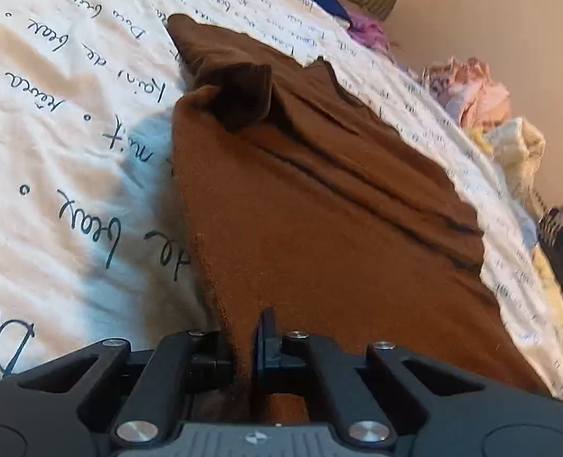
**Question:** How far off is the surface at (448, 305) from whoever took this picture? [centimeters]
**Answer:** 32.9 centimeters

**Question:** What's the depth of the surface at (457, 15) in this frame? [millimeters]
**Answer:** 1898 millimeters

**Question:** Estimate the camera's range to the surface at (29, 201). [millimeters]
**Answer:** 146 millimeters

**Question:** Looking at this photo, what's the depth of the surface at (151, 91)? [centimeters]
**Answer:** 24.5 centimeters

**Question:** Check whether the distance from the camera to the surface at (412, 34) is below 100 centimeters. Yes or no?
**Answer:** No

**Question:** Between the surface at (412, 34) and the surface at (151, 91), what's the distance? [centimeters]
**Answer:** 229.4 centimeters

